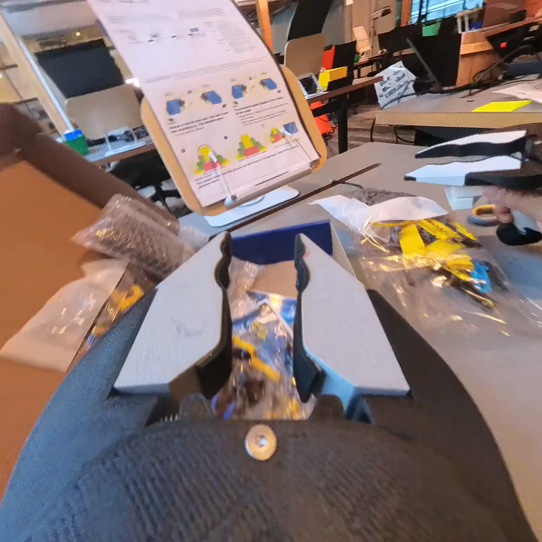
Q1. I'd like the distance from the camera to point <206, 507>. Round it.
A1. Somewhere near 4 cm.

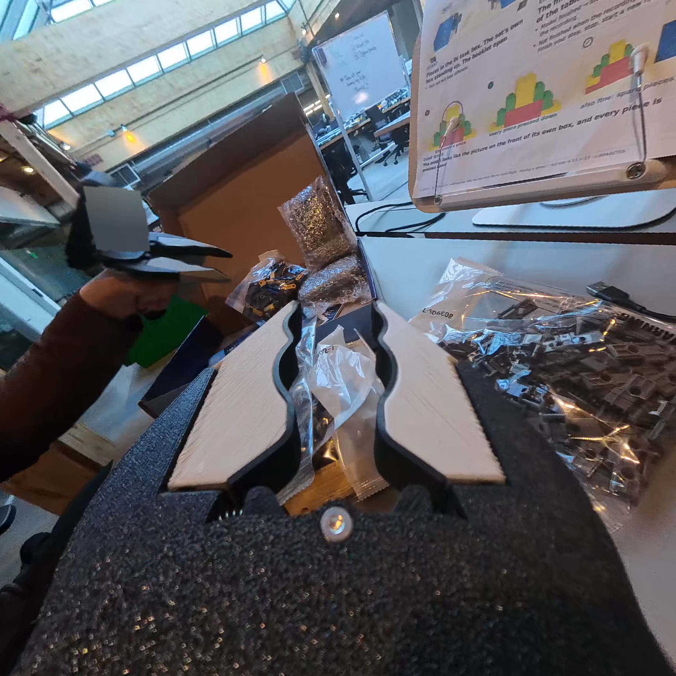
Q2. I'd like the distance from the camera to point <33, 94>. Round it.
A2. Somewhere near 376 cm.

